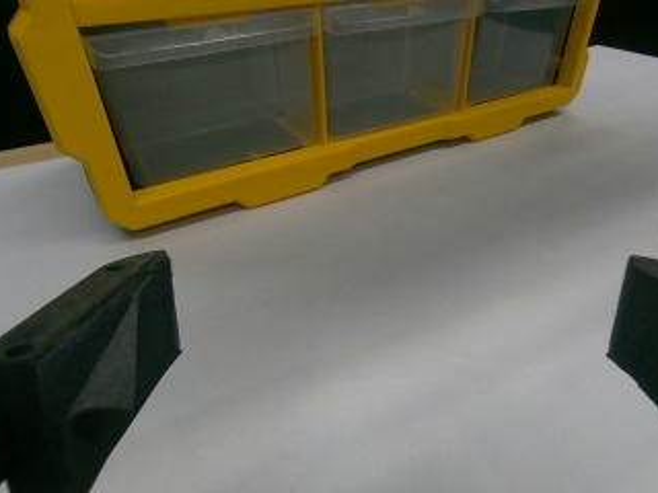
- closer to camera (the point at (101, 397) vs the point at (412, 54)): The point at (101, 397).
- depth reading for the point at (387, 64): 29 cm.
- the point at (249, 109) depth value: 26 cm.
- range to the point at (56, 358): 6 cm.
